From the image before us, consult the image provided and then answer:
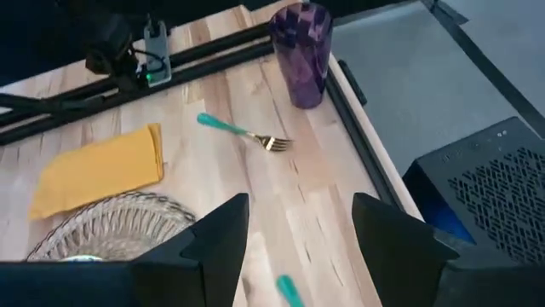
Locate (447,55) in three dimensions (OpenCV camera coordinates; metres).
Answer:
(0.883, -0.502, 1.383)

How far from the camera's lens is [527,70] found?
4.183 ft

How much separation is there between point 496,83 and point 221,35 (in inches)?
52.21

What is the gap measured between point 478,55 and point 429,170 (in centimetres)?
118.2

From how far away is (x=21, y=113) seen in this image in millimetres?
605

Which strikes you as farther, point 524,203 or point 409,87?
point 409,87

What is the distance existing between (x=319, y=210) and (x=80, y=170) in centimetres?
44.6

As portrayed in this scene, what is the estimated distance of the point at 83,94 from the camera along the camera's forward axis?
59.9cm

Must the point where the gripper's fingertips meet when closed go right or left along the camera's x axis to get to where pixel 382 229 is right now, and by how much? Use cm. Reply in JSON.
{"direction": "right", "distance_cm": 2.2}

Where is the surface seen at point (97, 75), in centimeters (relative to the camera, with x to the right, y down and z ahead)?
(-40.9, -18.6, 63.9)

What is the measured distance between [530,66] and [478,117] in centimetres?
38.9

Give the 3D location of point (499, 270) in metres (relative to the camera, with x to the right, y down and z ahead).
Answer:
(0.038, 0.019, 0.045)

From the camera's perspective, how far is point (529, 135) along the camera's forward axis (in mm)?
562

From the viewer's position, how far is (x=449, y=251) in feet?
0.201

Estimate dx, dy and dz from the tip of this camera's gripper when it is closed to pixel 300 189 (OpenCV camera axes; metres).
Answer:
(0.033, 0.036, 0.329)

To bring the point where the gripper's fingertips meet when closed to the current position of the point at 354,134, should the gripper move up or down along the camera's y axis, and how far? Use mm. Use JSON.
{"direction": "up", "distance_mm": 53}

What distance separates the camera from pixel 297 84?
1.458 feet

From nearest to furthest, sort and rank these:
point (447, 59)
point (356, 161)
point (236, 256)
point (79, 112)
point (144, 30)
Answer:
1. point (236, 256)
2. point (356, 161)
3. point (79, 112)
4. point (144, 30)
5. point (447, 59)

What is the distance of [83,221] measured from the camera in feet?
1.535

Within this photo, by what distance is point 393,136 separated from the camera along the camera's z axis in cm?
122.9

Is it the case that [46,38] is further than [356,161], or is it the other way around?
[46,38]

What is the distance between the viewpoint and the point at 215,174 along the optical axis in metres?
0.474

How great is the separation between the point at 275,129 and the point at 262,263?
22.6 centimetres

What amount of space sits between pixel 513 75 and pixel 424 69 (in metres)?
0.384

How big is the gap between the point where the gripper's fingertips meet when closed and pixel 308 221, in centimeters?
31.8

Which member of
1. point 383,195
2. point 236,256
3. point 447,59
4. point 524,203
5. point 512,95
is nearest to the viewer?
point 236,256

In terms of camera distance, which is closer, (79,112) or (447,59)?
(79,112)
